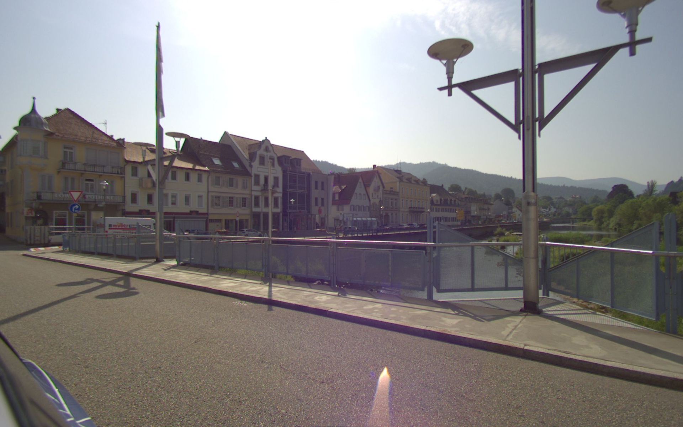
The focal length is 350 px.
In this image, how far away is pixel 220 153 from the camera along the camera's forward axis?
55.9 metres

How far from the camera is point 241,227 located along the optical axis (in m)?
56.3

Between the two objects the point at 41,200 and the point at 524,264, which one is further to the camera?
the point at 41,200

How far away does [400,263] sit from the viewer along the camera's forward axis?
6.79 meters

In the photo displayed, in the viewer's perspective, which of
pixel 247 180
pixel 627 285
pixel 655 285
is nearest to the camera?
pixel 655 285

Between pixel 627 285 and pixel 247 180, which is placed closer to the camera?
pixel 627 285

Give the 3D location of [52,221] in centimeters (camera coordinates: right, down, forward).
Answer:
(-2847, 88, 3563)

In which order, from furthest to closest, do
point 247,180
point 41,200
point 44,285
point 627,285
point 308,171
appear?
point 308,171 > point 247,180 > point 41,200 > point 44,285 > point 627,285

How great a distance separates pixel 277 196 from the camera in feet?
201

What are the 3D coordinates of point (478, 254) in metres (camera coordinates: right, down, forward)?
(2.57, 0.74, 6.42)

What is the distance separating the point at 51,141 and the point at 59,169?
2844 mm

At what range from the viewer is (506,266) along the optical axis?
21.3 ft

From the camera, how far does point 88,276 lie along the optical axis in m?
10.5

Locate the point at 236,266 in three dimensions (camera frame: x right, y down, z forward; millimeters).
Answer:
(-2819, 1478, 9992)

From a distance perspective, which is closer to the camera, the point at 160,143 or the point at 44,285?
the point at 44,285

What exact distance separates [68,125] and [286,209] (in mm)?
34177

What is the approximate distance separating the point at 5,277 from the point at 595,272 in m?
14.7

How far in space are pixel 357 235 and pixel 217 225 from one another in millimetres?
20383

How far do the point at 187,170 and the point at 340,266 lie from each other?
146ft

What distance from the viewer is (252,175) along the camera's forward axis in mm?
56883

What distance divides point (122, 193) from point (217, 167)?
46.4ft

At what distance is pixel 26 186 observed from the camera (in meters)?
34.1

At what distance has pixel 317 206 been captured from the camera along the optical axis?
231ft
